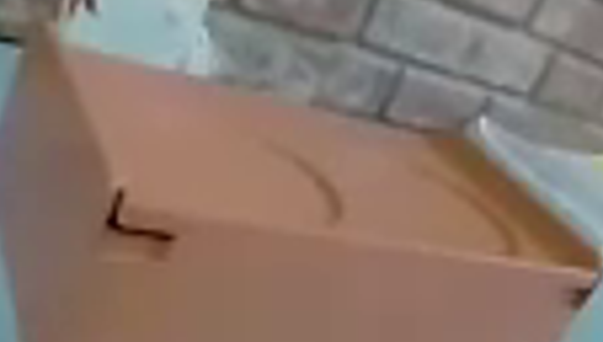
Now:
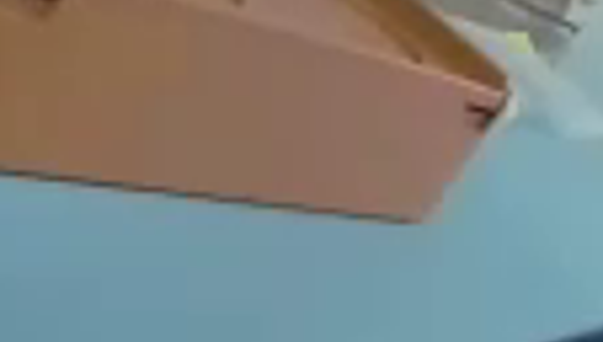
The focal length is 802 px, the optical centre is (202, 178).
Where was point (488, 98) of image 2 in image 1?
[583, 279]
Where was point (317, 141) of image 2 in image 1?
[419, 337]
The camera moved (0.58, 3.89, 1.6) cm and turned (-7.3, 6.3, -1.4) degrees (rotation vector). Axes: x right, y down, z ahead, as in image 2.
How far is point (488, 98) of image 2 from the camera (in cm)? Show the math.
Match in image 1: (583, 279)
Lens distortion: too large to triangulate
Depth ≈ 33.9 cm
